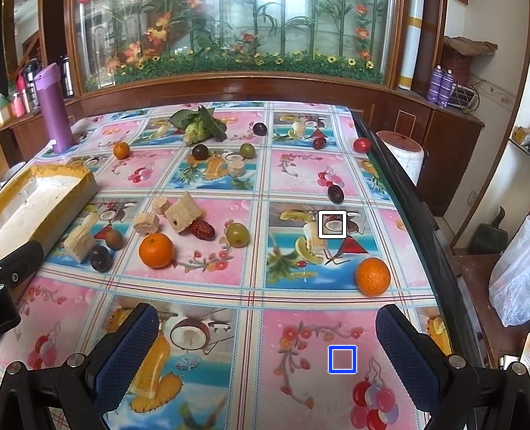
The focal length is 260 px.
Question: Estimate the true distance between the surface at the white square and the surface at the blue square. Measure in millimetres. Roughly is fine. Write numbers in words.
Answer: one hundred sixty-one millimetres

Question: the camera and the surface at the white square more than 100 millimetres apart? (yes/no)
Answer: yes

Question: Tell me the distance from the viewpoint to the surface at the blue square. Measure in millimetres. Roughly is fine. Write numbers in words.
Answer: one hundred seventy-four millimetres

